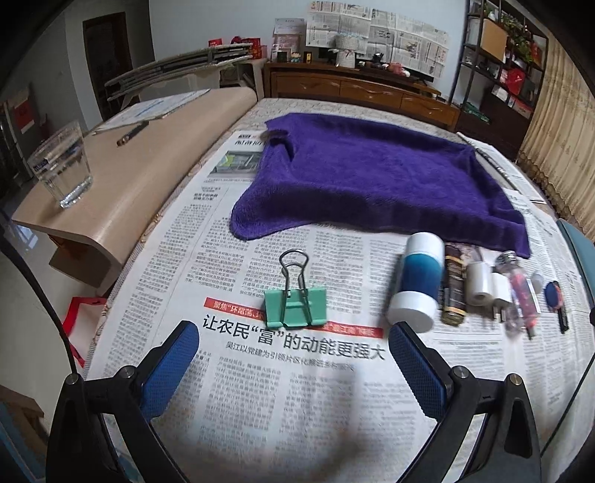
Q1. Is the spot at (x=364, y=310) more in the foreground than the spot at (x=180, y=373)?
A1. no

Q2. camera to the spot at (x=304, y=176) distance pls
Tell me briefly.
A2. That's 0.248 m.

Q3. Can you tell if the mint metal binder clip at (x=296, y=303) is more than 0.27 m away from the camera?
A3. no

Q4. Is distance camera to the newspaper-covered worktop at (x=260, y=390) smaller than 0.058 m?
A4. no

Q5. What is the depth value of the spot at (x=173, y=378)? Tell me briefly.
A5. The camera is 0.077 m from the spot at (x=173, y=378).

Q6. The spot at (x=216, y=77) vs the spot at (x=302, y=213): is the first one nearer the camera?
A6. no

